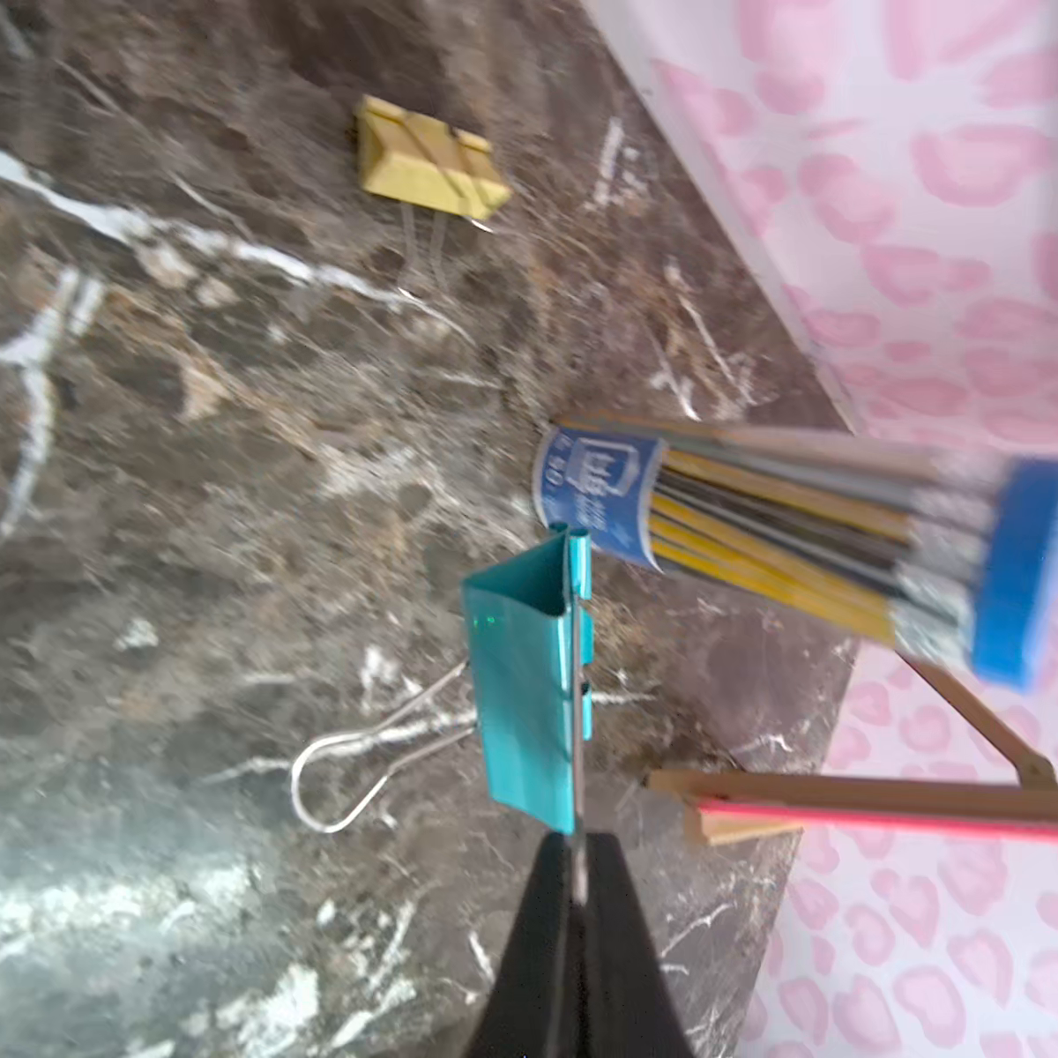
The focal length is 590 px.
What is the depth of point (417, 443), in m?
0.245
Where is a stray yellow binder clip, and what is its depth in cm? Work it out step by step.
Pixel: (425, 163)
Edge pixels: (359, 140), (510, 193)
Size in pixels = sqrt((510 - 359)**2 + (193 - 140)**2) = 160 px
Actual size ~ 5.5 cm
Distance = focal length * actual size / size in pixels = 590 * 5.5 / 160 = 20.3 cm
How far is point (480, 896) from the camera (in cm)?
32.4
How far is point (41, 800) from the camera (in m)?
0.178
